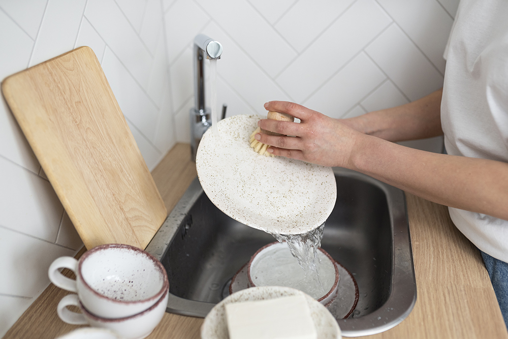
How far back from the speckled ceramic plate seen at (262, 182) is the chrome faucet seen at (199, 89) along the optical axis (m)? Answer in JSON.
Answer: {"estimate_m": 0.121}
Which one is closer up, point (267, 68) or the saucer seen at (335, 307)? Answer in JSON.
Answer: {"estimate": "saucer seen at (335, 307)"}
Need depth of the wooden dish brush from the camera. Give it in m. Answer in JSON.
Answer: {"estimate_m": 0.696}
